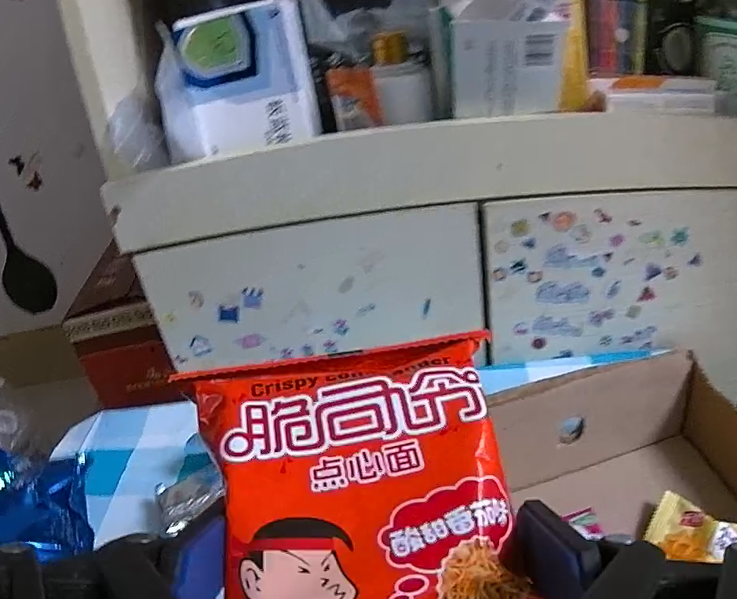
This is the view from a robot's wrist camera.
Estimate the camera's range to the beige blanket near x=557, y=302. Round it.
not in frame
Depth reading at the red noodle-snack packet near x=363, y=511? Round it.
12 centimeters
Report the depth value at the spot at pixel x=224, y=346. Round it.
47 centimeters
